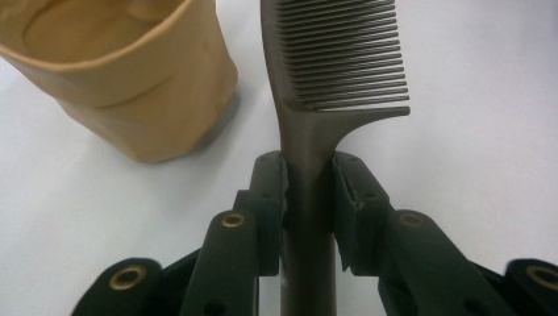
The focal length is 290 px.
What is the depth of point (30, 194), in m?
0.14
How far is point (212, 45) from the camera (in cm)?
12.4
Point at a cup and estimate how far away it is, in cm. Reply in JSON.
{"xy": [133, 79], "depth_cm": 9.6}
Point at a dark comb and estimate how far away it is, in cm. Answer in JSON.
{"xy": [342, 59], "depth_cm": 9.0}
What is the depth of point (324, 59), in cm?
9.0
